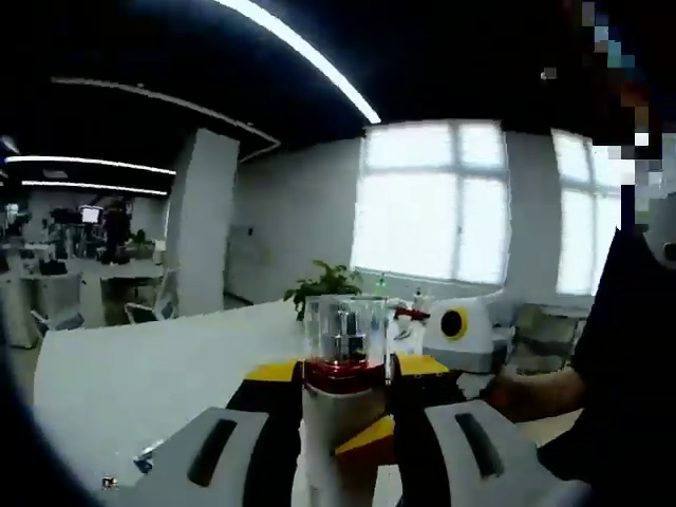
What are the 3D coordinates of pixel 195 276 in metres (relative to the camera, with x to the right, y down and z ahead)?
(-1.946, 0.312, 2.497)

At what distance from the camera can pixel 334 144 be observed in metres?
2.82

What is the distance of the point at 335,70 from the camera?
4.496 ft

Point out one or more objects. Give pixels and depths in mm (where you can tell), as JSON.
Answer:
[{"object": "potted plant", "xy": [327, 283], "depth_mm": 997}, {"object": "skincare bottle", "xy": [344, 333]}, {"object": "person", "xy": [623, 358]}, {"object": "white table", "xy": [137, 380]}]

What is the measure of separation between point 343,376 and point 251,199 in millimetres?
3892

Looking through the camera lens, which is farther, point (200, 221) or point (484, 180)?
point (200, 221)

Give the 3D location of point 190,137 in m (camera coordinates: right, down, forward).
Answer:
(-2.167, -1.636, 2.328)

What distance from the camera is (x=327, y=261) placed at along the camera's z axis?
2779 millimetres

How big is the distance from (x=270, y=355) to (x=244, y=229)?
320.1 centimetres

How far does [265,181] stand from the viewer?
11.151 feet

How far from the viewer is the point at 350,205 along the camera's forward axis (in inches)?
105.55

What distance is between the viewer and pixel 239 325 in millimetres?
999

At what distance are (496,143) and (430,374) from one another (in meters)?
2.75

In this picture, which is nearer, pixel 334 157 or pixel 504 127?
pixel 504 127

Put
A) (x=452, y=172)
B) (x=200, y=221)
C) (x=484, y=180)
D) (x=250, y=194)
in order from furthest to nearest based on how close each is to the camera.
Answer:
(x=250, y=194) > (x=200, y=221) > (x=452, y=172) > (x=484, y=180)

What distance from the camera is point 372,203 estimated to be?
2.58 m

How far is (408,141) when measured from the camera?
2.35 metres

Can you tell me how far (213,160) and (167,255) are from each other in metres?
1.48
